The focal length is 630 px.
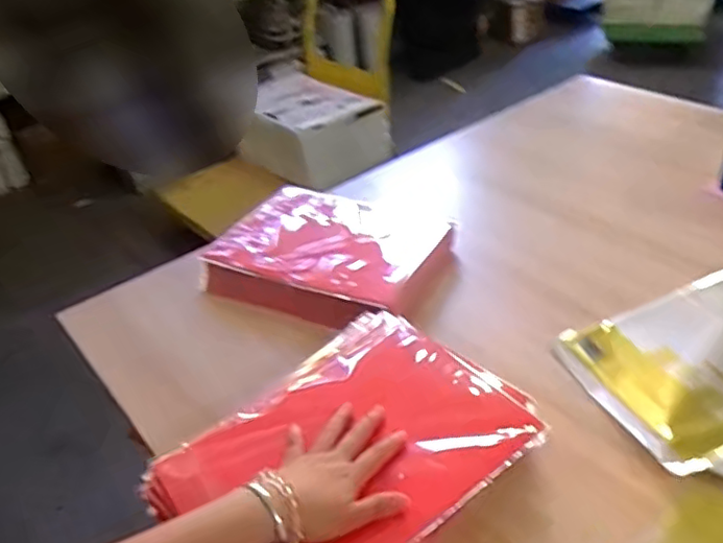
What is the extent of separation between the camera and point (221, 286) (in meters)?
0.88

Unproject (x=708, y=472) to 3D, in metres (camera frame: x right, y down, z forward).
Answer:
(0.321, 0.185, 0.569)

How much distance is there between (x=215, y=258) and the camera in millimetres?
873

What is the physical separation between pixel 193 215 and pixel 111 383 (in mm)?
1469

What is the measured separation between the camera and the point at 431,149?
116.0cm

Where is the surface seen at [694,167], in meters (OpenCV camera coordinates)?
(0.531, -0.166, 0.971)

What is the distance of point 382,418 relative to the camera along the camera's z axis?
0.60 m

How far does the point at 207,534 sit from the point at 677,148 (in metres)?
0.92

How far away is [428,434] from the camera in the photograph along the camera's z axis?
60.0cm

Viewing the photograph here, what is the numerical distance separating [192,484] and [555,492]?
1.093 ft

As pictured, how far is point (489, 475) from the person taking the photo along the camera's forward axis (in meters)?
0.55

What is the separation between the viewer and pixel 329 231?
0.89m

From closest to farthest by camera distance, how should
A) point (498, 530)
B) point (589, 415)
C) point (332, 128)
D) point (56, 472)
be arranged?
1. point (498, 530)
2. point (589, 415)
3. point (56, 472)
4. point (332, 128)

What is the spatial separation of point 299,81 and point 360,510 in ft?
6.73

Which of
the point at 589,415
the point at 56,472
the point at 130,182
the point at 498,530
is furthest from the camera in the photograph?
the point at 130,182

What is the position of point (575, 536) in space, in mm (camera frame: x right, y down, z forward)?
(185, 229, 543)

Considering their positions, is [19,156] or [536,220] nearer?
[536,220]

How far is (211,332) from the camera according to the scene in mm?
894

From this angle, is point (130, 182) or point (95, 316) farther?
point (130, 182)

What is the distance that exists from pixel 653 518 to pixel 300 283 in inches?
18.93

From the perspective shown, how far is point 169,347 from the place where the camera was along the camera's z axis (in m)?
0.91

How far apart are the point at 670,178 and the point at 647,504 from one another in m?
0.59
